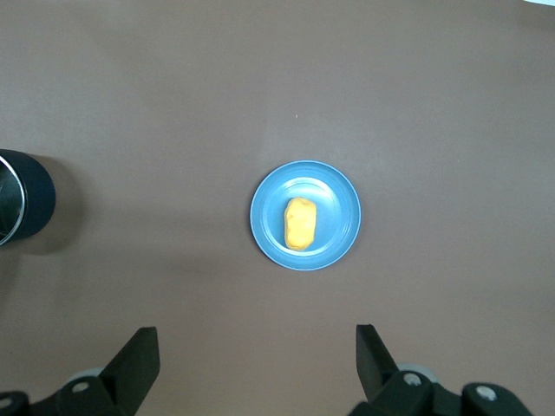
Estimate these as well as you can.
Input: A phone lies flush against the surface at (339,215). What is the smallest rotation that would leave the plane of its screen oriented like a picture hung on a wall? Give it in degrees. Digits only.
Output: 83
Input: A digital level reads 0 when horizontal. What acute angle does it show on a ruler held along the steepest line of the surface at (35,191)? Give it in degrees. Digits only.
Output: 85
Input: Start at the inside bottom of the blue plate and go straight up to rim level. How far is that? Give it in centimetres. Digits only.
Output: 1.4
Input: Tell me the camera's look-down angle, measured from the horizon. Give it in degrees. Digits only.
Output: 85
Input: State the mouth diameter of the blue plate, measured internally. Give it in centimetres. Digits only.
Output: 17.8
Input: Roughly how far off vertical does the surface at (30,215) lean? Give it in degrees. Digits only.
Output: 5
